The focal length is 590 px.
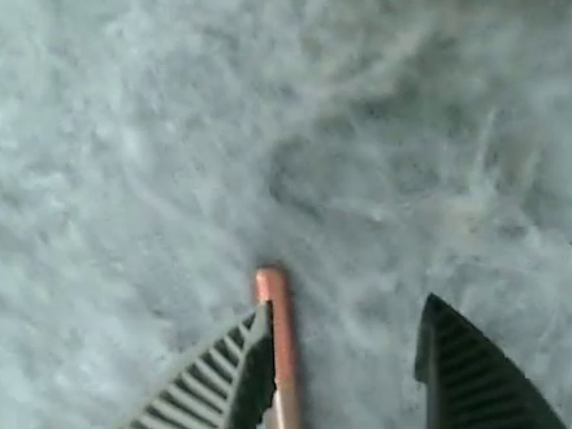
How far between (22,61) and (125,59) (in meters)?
0.023

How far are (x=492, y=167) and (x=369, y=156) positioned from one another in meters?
0.030

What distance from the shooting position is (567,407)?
148 mm

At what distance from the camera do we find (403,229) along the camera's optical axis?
14.3 cm

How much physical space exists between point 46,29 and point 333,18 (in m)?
0.065

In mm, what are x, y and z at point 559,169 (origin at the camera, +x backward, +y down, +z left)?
(-141, -11, -67)

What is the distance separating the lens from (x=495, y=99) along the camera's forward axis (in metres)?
0.139

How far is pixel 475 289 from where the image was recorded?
0.473 ft

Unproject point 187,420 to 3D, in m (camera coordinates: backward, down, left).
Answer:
(-0.093, 0.033, 0.016)

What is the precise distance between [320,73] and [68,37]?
5.8cm

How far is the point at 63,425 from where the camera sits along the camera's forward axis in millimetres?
151

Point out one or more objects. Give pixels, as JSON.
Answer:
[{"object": "bolt", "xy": [282, 397]}]

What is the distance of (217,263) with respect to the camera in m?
0.146

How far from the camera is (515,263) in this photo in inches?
5.64

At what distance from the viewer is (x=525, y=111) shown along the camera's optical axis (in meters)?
0.140
